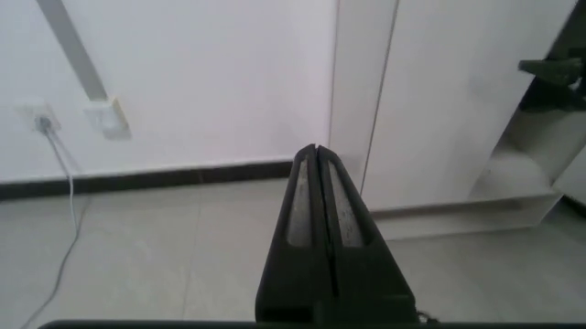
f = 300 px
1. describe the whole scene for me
The camera looks past a black gripper toward a white wall with a dark baseboard and a pale tiled floor. A white cable runs down from a wall outlet on the left. On the right is a white cabinet with an open section holding something dark.
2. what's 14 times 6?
14 times 6 is 84.
3. Estimate depth: the cabinet at (439, 100). Measure in millimeters.
approx. 409 mm
4. Tell me the distance from the viewpoint to the spot at (29, 178). Measure in millimeters.
approx. 660 mm
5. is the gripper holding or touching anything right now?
No, the gripper doesn't appear to be holding or touching anything.
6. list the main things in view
gripper, white wall, outlets, cable, white cabinet, dark baseboard, tiled floor
